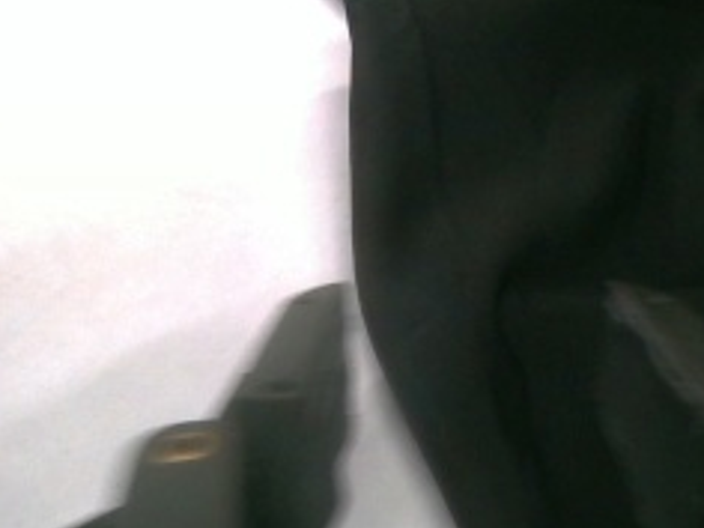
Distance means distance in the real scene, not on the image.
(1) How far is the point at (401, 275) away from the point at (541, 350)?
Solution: about 1.2 inches
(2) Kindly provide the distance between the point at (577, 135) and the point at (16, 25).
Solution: about 5.7 inches
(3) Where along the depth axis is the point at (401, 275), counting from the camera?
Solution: about 4.9 inches
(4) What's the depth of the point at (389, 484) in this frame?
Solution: about 4.5 inches
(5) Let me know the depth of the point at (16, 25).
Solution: about 6.9 inches
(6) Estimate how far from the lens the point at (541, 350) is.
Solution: about 4.5 inches
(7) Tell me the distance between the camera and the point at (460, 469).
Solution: about 4.2 inches
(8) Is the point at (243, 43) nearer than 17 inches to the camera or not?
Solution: yes
